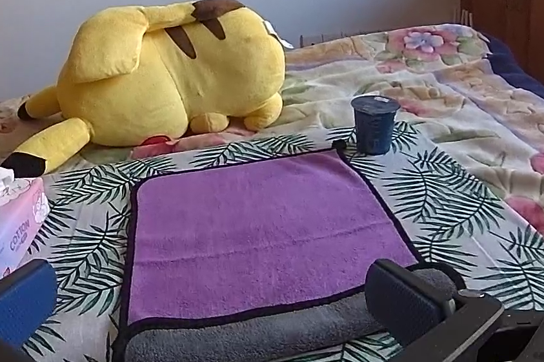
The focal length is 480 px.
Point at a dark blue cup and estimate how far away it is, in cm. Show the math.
Pixel: (375, 123)
Endpoints: (375, 95), (375, 155)
Size in the image = 155 - 95 = 60 px
Physical size ≈ 8.1 cm
Depth = focal length · physical size / size in the image = 480 · 8.1 / 60 = 64.8 cm
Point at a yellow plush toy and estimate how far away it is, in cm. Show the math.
Pixel: (171, 74)
Endpoints: (124, 6), (152, 140)
Size in the image = √((152 - 124)² + (140 - 6)²) = 137 px
Physical size ≈ 21.9 cm
Depth = focal length · physical size / size in the image = 480 · 21.9 / 137 = 76.7 cm
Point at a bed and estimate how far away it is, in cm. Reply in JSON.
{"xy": [533, 119], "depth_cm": 69.9}
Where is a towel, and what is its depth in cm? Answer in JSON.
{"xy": [255, 235], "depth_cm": 48.5}
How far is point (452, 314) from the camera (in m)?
0.090
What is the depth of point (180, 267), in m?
0.448
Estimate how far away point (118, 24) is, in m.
0.715
